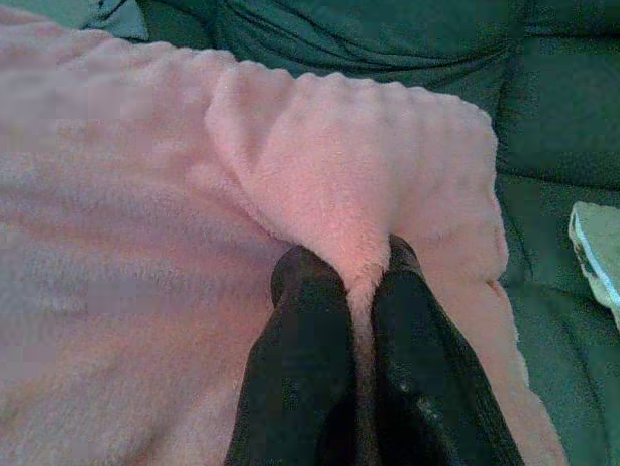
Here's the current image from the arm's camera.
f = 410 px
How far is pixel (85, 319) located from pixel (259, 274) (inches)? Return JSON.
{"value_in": 1.5}
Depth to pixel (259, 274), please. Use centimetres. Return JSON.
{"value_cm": 10.3}
